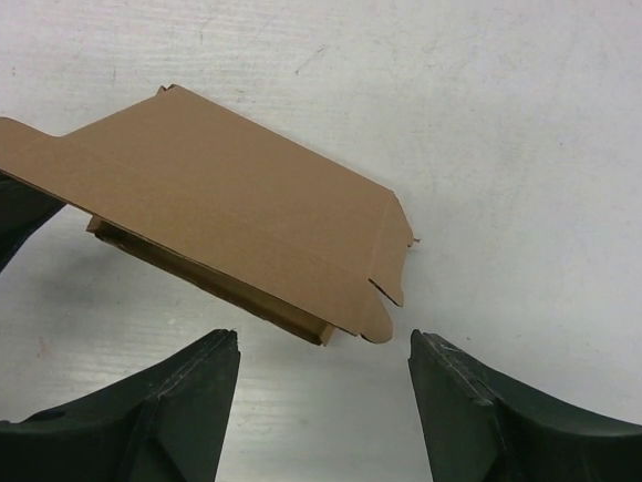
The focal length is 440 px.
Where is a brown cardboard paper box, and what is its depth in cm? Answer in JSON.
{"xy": [192, 187], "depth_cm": 16.6}
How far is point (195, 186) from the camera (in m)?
0.167
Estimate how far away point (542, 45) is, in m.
0.252
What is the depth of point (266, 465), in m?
0.238
